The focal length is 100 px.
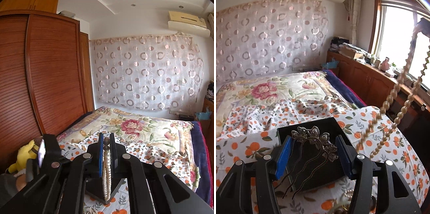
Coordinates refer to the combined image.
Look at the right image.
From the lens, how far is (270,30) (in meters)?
1.160

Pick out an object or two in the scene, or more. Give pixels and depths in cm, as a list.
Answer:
- orange-print cloth (237,144): 17.4 cm
- dark metal hair comb (314,132): 11.8 cm
- open black box (331,125): 22.7 cm

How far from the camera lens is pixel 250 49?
1.170 m

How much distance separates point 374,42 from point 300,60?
147.6 cm

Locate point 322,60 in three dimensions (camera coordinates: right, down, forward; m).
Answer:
(0.003, -1.005, 2.012)

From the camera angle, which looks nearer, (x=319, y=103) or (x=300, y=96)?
(x=319, y=103)

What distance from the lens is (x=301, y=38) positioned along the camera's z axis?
153.5 cm

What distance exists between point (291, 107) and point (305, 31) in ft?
5.220

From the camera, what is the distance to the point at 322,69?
181.8 cm

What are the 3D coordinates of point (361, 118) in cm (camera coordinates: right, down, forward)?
(13.1, 3.9, 32.8)

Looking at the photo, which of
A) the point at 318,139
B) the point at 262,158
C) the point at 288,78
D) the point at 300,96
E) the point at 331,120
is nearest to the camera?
the point at 262,158

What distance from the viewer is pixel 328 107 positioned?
66.6 centimetres

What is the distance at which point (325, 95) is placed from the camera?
91.1 centimetres

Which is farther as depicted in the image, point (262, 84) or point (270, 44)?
point (270, 44)

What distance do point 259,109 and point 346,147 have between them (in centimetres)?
73.1

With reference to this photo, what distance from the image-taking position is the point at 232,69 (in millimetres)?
1168

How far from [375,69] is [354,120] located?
130.9 centimetres

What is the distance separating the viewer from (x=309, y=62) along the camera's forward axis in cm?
190.2
